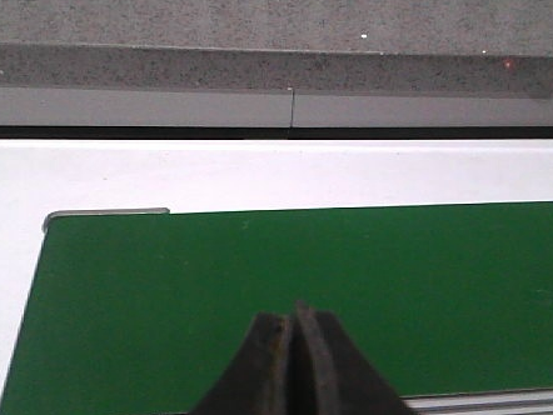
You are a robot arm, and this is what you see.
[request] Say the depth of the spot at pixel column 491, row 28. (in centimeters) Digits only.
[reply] 59.9
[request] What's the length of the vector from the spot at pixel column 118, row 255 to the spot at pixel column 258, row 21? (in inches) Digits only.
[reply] 11.7
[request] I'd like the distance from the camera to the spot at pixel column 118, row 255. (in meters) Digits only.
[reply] 0.385
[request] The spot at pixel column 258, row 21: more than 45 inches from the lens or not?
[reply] No
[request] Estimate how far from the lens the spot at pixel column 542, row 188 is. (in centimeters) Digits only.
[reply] 56.5
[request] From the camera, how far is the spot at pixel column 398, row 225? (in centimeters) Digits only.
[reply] 41.8
